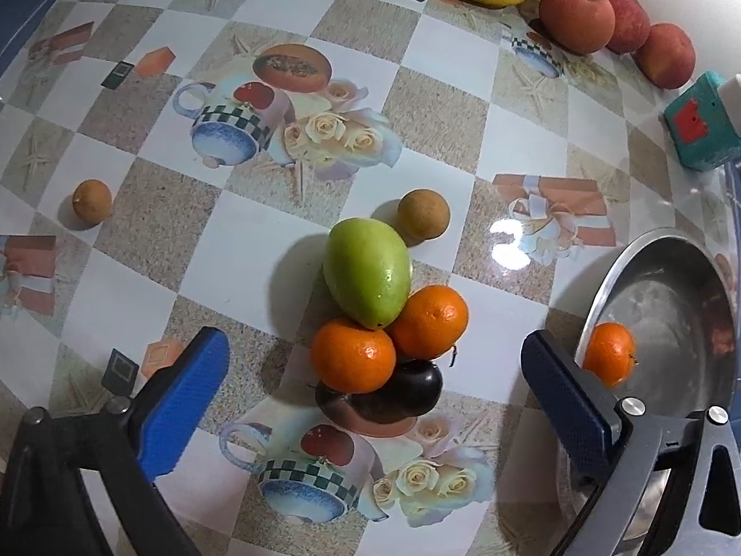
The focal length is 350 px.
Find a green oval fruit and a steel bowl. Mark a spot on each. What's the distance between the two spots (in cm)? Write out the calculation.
Green oval fruit: pixel (367, 263), depth ≈ 14.4 cm
Steel bowl: pixel (664, 287), depth ≈ 20.7 cm
Offset across the image ≈ 23.7 cm
Depth offset = 20.7 - 14.4 = 6.3 cm
Distance = √(offset across the image² + depth offset²) = √(23.7² + 6.3²) = 24.5 cm
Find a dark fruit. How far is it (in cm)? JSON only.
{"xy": [412, 390], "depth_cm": 14.8}
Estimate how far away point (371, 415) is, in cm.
16.1
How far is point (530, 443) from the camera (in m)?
0.17
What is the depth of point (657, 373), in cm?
18.8
